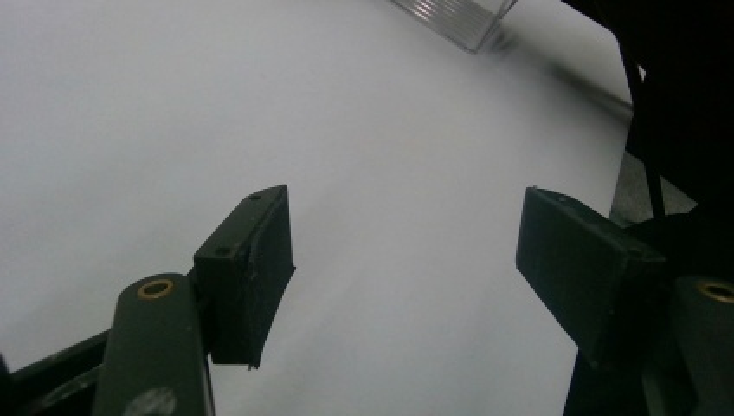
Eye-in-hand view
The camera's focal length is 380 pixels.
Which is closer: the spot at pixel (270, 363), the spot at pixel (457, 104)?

Going with the spot at pixel (270, 363).

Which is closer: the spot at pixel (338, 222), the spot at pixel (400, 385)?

Going with the spot at pixel (400, 385).

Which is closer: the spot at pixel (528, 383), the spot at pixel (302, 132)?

Going with the spot at pixel (528, 383).

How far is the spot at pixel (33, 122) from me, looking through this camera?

Its depth is about 18.3 cm.

